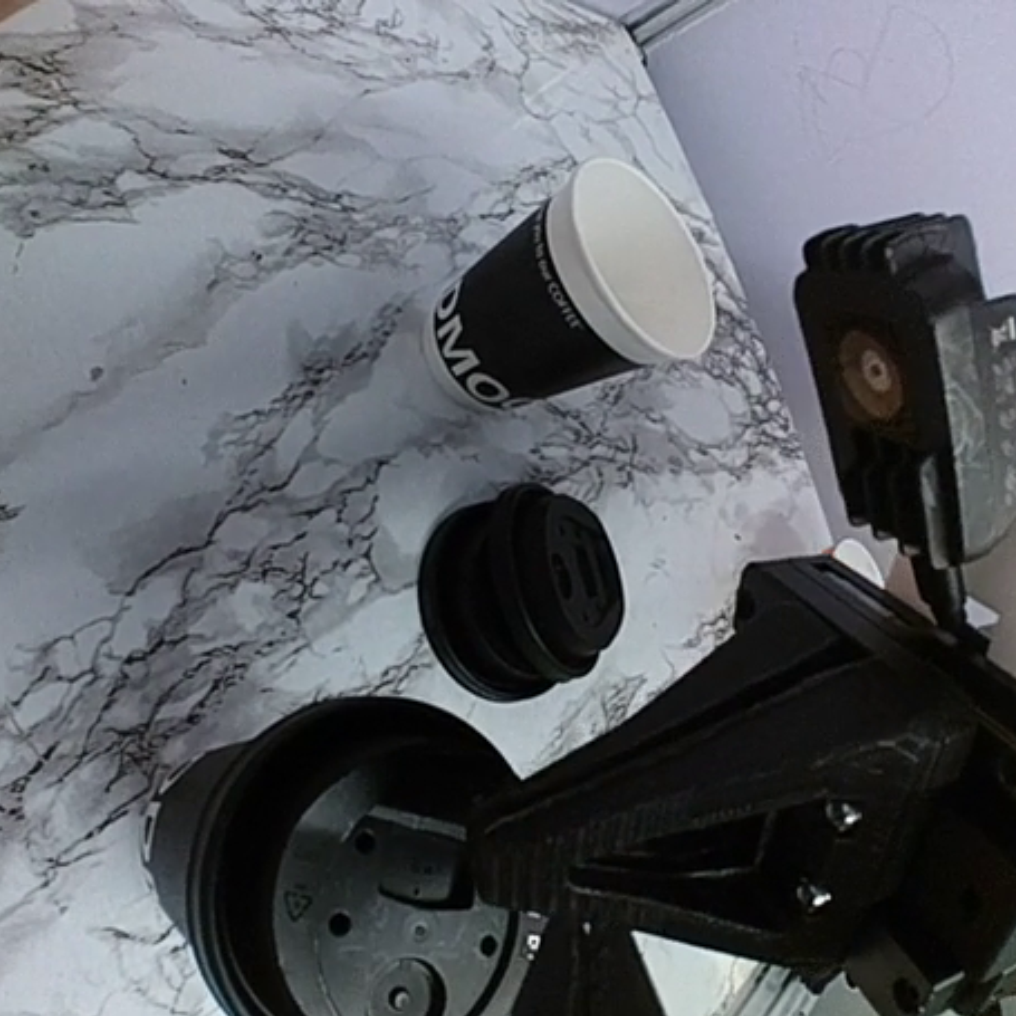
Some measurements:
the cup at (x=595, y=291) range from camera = 25.7 centimetres
